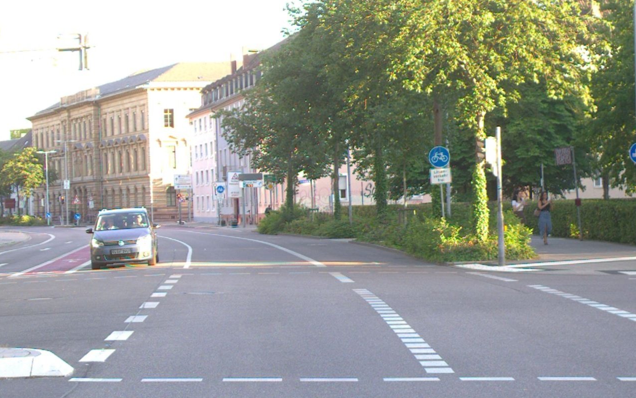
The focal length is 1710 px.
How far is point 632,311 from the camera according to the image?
23974 mm

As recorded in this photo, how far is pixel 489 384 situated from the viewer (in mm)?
14992

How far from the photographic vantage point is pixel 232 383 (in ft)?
48.9

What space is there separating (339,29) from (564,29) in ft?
18.7

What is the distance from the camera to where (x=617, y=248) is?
47.1 m

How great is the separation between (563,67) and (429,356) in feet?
86.9

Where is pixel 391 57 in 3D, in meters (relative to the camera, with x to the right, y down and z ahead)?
(1.96, -3.72, 45.55)

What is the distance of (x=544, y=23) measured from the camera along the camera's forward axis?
41198mm

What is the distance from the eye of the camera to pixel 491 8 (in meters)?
43.9

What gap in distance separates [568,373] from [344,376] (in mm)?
2057

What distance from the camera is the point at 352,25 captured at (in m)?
51.0

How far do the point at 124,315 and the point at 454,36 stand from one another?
19153 millimetres

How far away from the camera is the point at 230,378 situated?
15413 millimetres

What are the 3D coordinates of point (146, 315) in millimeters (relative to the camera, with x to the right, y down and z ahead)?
(-2420, 1625, 24095)

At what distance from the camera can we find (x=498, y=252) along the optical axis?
43.6m

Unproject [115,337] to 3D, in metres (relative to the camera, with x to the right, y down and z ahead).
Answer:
(-2.43, 1.64, 20.46)

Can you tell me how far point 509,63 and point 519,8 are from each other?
2867 mm
